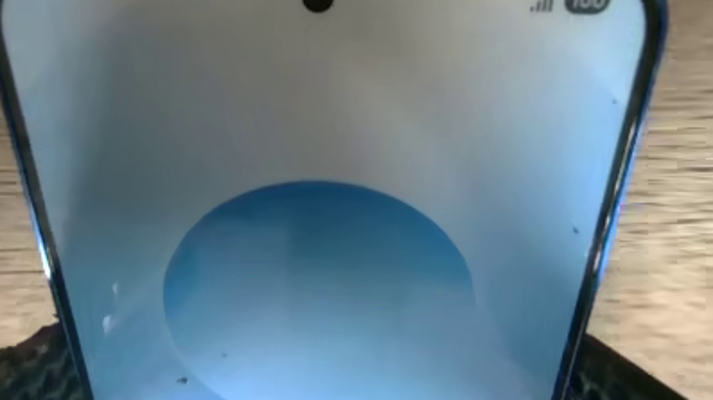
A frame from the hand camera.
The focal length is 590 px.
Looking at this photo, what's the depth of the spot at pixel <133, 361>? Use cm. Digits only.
8.9
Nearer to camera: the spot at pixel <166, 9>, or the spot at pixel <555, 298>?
spot at pixel <166, 9>
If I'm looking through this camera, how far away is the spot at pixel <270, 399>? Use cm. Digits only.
9.3
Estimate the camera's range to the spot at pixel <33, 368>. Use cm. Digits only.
7.5
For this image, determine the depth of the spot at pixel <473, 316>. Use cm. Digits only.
8.4
